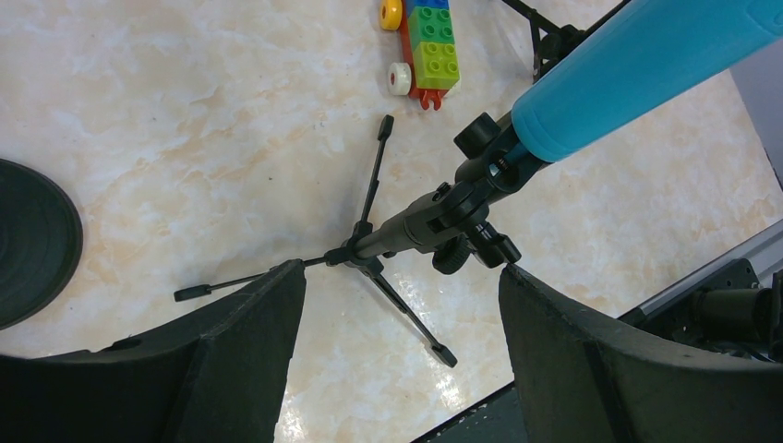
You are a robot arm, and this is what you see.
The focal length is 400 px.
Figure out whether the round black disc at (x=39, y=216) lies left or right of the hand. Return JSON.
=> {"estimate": "left"}
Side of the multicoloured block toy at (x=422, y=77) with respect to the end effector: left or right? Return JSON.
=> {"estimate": "right"}
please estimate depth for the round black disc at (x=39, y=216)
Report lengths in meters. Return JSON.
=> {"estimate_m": 0.246}
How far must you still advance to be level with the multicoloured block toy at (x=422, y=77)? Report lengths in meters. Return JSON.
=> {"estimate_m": 0.216}
